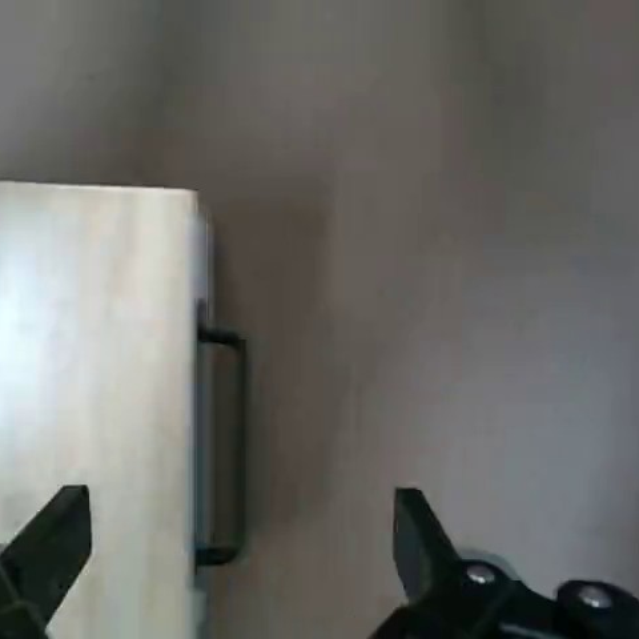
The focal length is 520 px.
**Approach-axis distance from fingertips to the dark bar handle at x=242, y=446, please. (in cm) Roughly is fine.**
34 cm.

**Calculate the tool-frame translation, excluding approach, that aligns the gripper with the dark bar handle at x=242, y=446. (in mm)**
27 mm to the left, 111 mm down.

